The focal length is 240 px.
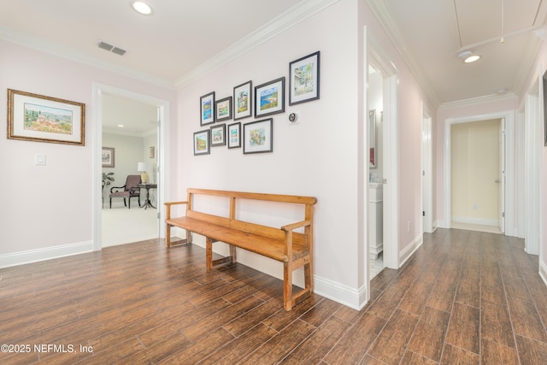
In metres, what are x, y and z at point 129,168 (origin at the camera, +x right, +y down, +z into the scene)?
(-5.06, -0.48, 8.29)

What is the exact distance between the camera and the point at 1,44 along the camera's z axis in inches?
97.0

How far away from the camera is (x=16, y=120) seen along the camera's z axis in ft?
8.46

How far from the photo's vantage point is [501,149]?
4211 mm

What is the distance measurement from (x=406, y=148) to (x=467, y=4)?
1.42 m

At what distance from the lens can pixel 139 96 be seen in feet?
11.4

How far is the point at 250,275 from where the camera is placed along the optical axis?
2354mm

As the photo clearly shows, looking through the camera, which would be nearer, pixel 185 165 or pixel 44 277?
pixel 44 277

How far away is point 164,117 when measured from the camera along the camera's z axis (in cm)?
374

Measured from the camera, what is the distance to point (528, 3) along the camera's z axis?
201 cm

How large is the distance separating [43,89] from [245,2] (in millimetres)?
2554

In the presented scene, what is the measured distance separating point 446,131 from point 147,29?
5.28m

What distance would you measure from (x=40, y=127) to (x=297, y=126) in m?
2.96

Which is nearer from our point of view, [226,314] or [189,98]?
[226,314]

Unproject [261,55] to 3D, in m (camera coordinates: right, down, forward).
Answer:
(-0.12, -1.32, 2.47)

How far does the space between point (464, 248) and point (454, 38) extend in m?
2.68

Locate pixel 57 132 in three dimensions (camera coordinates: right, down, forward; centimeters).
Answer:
(-258, -60, 282)

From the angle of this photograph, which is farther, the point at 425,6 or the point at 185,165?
the point at 185,165

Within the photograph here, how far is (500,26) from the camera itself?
2301mm

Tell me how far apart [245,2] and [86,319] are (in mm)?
2740

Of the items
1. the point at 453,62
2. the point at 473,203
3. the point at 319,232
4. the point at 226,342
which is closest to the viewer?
the point at 226,342

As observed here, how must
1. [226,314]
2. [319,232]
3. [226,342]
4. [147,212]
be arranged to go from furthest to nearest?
[147,212], [319,232], [226,314], [226,342]

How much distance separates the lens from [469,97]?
433 centimetres
